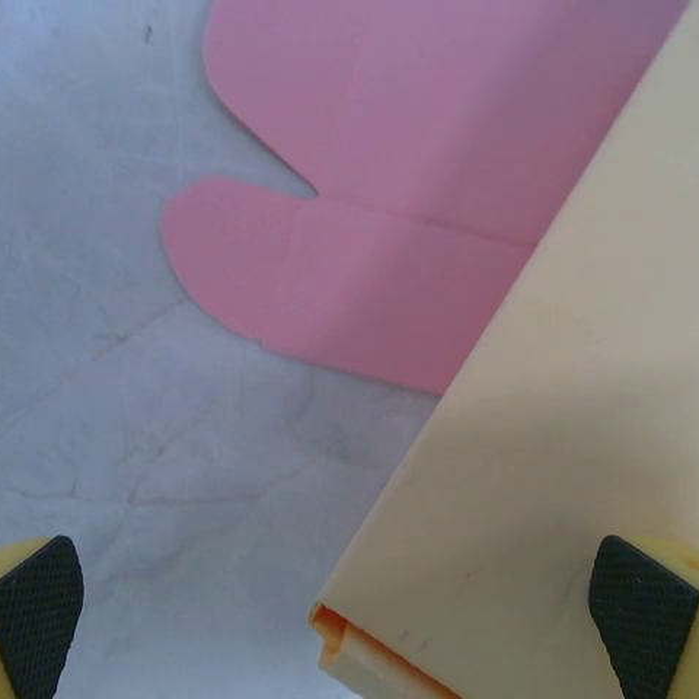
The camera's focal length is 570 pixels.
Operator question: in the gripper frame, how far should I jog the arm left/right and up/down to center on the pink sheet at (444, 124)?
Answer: Right: 28 millimetres, then up: 61 millimetres
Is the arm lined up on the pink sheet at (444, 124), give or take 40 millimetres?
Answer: No
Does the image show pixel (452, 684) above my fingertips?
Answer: No
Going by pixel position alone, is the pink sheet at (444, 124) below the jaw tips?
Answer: No
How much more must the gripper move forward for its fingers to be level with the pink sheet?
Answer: Approximately 85 millimetres
